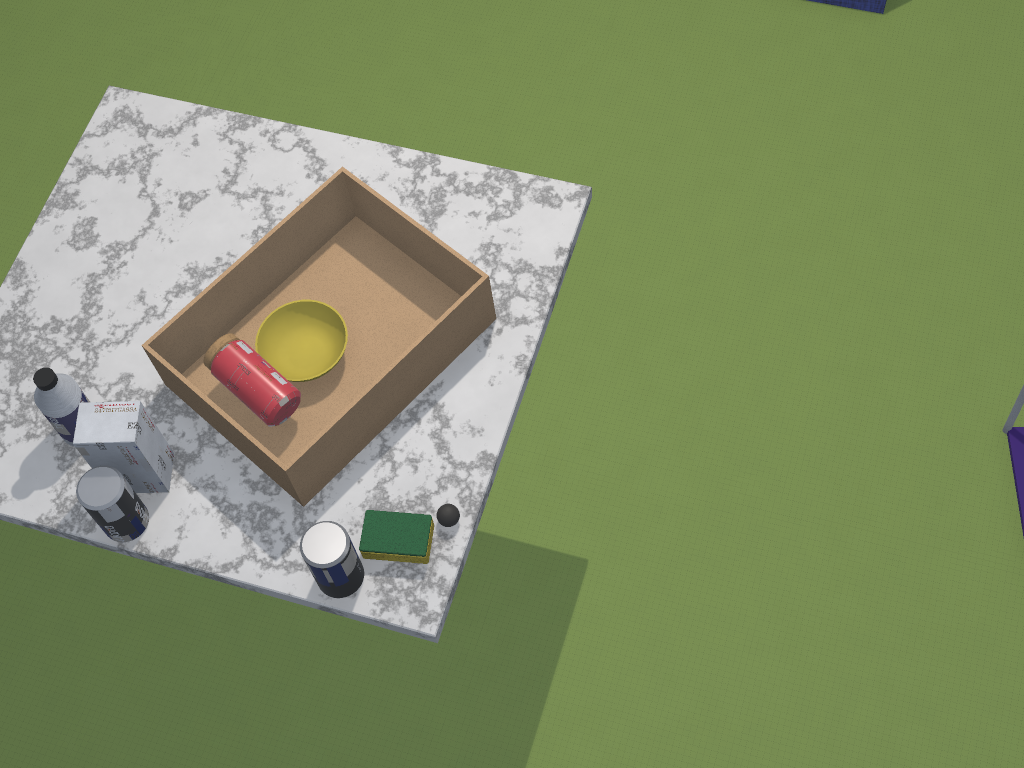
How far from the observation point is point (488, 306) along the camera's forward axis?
218.2 centimetres

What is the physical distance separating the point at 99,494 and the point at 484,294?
599mm

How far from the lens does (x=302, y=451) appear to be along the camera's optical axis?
2.016 metres

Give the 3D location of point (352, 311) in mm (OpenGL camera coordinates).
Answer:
(-239, 109, -2251)

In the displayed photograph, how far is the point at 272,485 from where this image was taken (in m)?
2.129

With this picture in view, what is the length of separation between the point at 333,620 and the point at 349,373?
2.817 ft

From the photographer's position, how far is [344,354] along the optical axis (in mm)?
2217

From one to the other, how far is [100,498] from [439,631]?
0.487 m

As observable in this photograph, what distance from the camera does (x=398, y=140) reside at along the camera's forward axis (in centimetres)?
344.3

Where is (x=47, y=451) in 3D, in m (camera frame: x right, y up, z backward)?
(-0.676, -0.098, -2.184)

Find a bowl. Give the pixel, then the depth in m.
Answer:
[302,339], 2.230 m

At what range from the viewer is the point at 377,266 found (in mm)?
2285

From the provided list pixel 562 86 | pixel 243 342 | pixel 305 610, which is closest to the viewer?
pixel 243 342

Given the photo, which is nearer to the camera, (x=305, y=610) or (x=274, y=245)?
(x=274, y=245)

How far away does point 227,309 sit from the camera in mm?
2214

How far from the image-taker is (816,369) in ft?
10.109

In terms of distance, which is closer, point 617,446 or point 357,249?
point 357,249

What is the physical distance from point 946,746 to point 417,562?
1194 millimetres

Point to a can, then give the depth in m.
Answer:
(332, 559), 1.936 m
